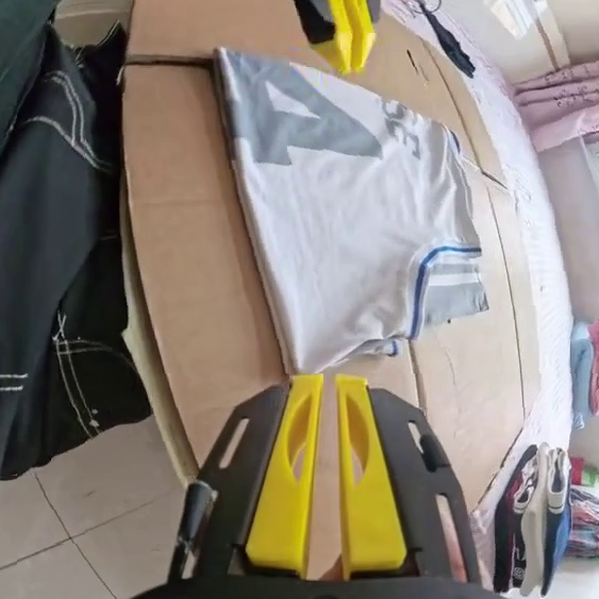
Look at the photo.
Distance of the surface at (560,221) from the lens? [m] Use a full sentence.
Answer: The camera sees the surface at (560,221) at a depth of 2.184 m.
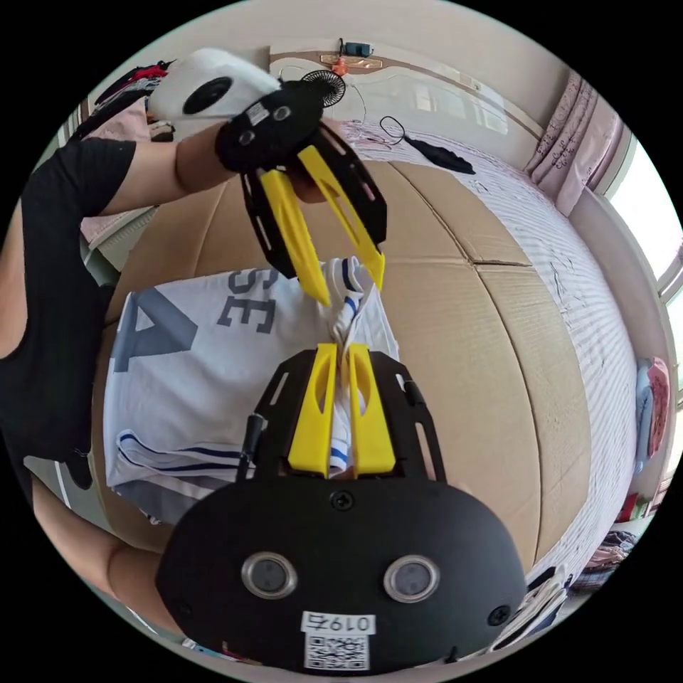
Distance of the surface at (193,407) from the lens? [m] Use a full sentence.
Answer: The camera sees the surface at (193,407) at a depth of 0.240 m.
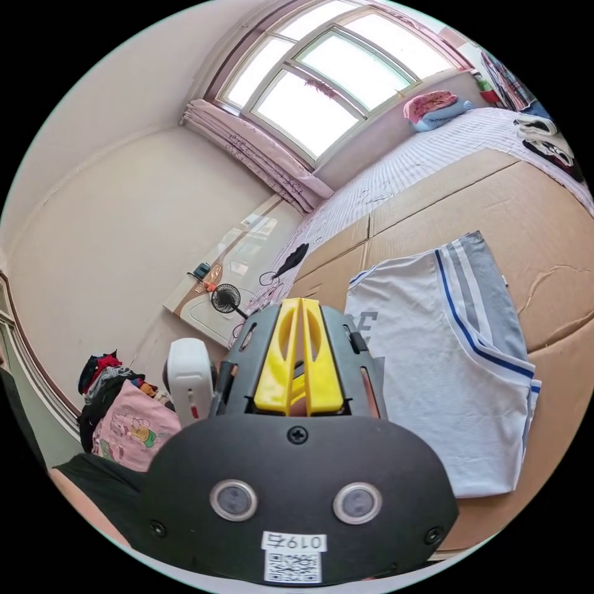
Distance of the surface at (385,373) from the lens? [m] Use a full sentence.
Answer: The camera sees the surface at (385,373) at a depth of 0.321 m.
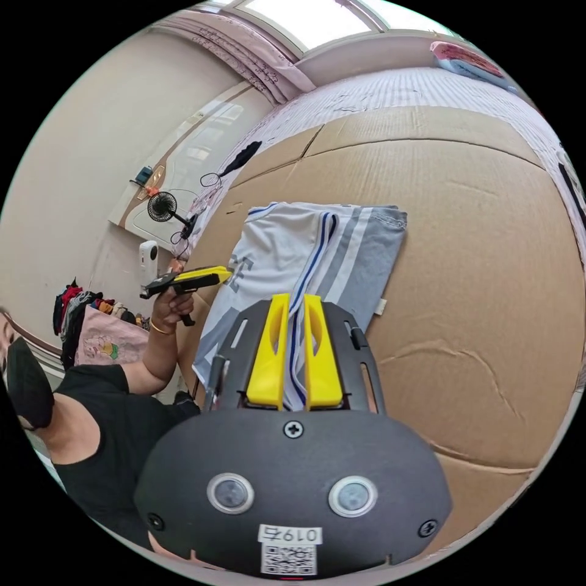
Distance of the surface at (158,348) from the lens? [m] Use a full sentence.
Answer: The camera sees the surface at (158,348) at a depth of 0.495 m.
